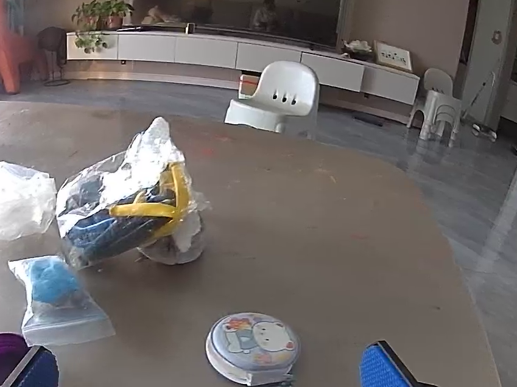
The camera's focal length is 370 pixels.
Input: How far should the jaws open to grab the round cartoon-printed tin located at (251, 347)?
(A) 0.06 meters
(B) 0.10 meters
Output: A
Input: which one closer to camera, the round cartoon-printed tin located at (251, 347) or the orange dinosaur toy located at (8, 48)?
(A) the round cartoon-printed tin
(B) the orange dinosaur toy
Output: A
